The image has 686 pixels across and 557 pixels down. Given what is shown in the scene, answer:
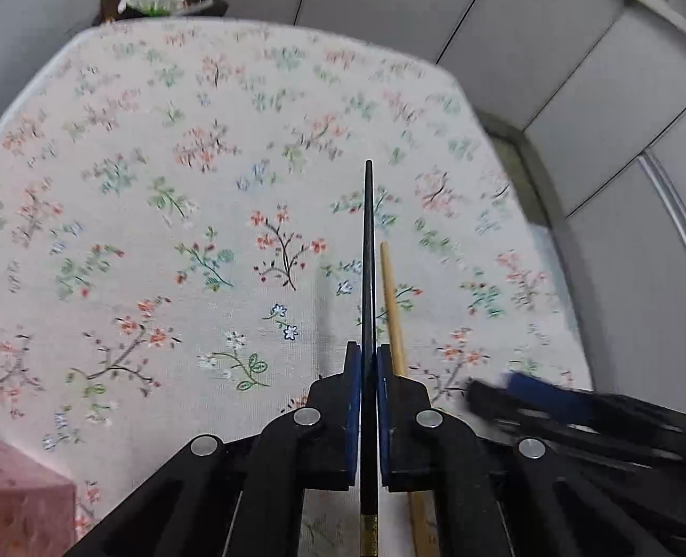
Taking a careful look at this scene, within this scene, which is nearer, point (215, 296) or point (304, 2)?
point (215, 296)

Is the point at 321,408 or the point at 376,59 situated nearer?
the point at 321,408

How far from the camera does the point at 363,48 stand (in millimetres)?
358

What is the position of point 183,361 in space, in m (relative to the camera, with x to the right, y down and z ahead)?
(-0.088, 0.045, 0.162)

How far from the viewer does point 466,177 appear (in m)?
0.299

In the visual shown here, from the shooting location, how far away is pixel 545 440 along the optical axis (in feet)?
0.302

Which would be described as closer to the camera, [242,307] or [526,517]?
[526,517]

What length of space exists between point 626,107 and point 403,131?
749 millimetres

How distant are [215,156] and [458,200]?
8.30 inches

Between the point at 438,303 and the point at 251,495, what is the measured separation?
7.70 inches

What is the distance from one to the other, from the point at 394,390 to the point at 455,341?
0.139 metres

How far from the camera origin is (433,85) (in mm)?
365

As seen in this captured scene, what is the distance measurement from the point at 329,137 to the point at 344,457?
258mm

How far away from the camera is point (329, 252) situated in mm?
219

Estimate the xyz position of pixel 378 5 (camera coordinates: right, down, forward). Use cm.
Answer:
(6.9, -67.0, 59.6)

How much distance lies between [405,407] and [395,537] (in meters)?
0.127

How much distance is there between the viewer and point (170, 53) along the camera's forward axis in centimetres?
26.6

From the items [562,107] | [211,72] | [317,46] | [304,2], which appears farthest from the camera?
[562,107]

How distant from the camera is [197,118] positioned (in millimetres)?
237

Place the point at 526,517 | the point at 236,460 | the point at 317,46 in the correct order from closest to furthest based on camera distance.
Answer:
the point at 526,517 < the point at 236,460 < the point at 317,46

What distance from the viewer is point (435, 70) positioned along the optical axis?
0.390 meters

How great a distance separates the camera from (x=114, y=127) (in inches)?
8.20

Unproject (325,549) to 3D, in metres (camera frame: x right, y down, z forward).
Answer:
(-0.013, 0.146, 0.133)
